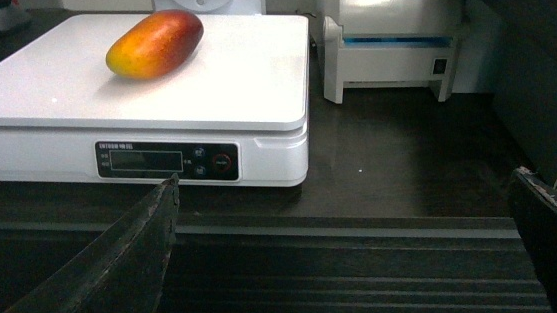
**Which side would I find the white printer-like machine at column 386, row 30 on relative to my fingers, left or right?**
For the white printer-like machine at column 386, row 30, it's right.

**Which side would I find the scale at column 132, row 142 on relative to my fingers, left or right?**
For the scale at column 132, row 142, it's left.

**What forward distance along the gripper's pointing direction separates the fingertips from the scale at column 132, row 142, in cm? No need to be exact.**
21 centimeters along the approach axis.

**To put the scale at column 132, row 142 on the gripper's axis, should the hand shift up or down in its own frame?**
Move the gripper down.

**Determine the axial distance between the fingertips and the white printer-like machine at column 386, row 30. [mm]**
Estimated 392 millimeters.

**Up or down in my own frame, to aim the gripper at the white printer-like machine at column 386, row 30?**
You'd move down.

